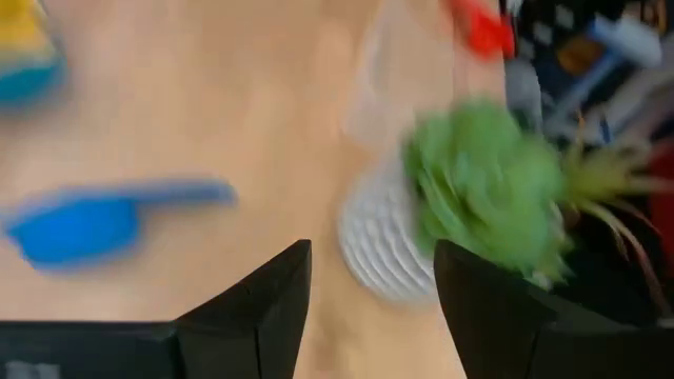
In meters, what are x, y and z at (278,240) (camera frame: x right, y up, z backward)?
(-0.053, -0.041, -0.294)

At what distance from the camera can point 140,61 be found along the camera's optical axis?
11.72 inches

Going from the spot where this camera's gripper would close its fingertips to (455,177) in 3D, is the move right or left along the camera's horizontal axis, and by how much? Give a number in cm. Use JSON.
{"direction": "right", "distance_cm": 5.4}

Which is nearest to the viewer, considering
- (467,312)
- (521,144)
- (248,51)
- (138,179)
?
(467,312)

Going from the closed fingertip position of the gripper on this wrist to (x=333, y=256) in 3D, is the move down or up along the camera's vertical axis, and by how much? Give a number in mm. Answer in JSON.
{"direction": "down", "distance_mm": 38}

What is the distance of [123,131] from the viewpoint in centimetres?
27.4

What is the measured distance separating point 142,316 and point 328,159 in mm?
203

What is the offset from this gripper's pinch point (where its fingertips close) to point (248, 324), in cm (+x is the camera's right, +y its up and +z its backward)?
(-2.6, -0.3, 5.2)

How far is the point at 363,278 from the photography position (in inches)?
11.41

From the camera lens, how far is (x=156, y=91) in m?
0.295

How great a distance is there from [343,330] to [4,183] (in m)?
0.271

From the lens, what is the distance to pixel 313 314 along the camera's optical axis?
0.285m

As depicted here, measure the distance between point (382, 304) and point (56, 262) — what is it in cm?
24.5

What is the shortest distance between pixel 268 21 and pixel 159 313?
0.302 meters

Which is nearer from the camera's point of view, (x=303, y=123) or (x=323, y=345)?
(x=323, y=345)

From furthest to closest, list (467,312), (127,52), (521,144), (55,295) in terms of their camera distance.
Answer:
(127,52)
(55,295)
(521,144)
(467,312)

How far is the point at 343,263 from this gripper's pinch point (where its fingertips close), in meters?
0.206

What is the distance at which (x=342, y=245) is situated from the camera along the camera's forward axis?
310mm

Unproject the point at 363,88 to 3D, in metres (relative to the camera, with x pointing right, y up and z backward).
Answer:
(0.027, 0.118, -0.388)

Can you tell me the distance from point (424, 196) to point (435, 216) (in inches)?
0.50

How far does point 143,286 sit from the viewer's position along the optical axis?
245mm

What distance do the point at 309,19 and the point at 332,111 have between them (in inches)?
4.72

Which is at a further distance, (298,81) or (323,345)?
(298,81)

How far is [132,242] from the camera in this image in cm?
23.7

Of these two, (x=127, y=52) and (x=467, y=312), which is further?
(x=127, y=52)

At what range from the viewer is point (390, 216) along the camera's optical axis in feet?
0.738

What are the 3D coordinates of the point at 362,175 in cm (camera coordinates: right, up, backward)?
(2.3, 1.8, -34.9)
